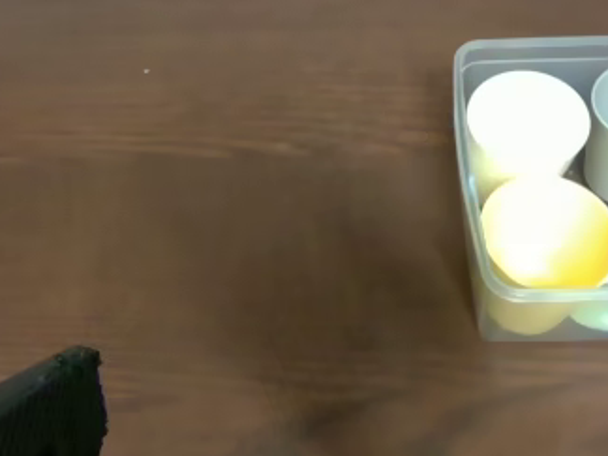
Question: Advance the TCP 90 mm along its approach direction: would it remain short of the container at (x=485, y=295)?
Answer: yes

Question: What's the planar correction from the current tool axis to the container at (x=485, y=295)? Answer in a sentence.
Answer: Go 53 mm to the right and 133 mm down.

